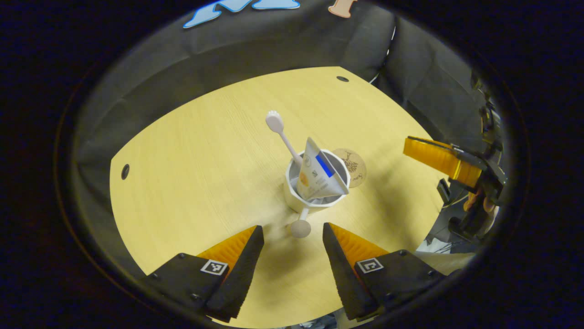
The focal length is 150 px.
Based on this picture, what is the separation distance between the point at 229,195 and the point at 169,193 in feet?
0.55

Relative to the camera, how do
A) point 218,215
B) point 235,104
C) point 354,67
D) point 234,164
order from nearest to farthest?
point 218,215 < point 234,164 < point 235,104 < point 354,67

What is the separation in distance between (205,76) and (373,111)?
0.69m

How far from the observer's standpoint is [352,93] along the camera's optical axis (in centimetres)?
50.1

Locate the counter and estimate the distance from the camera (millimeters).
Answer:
[205, 183], 278 millimeters

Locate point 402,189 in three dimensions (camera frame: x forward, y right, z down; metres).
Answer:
(0.312, 0.304, 0.069)

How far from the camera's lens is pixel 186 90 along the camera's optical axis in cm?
40.4

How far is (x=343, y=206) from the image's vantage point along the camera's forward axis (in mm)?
283

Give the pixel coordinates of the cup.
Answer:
(294,198)

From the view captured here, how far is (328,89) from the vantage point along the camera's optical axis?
49.0 cm

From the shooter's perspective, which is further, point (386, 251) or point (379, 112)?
point (379, 112)

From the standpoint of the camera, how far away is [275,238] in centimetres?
24.0

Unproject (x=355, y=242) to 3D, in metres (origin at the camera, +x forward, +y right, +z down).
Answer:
(0.102, 0.055, 0.074)

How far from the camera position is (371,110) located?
0.46 m

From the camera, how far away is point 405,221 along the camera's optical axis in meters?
0.27

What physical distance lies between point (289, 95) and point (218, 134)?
0.911ft

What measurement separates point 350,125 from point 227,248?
437mm

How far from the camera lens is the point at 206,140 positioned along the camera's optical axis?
0.33 meters

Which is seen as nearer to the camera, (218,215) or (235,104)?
(218,215)
